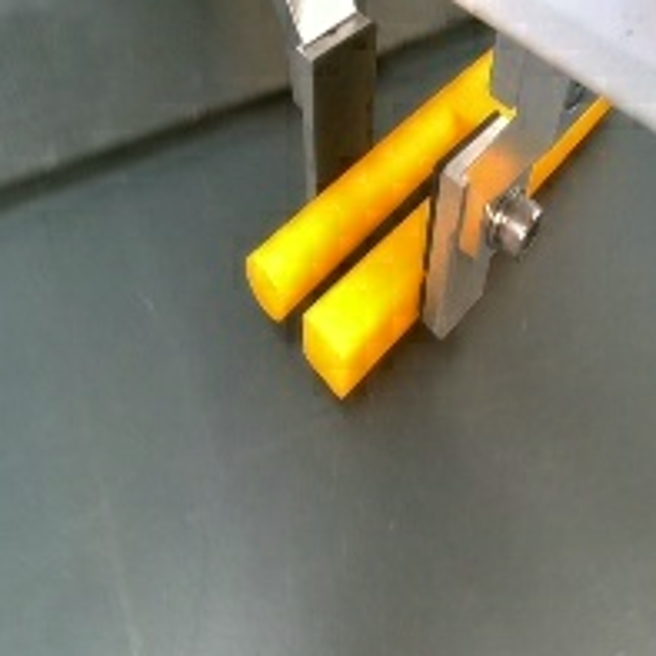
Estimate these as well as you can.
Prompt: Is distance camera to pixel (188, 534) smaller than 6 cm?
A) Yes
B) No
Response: B

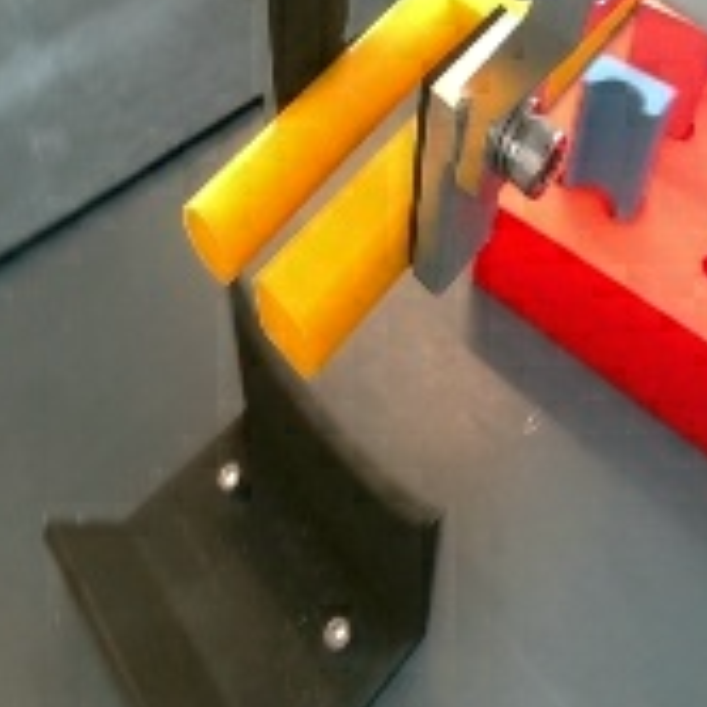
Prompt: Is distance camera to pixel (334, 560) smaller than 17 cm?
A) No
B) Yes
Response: A

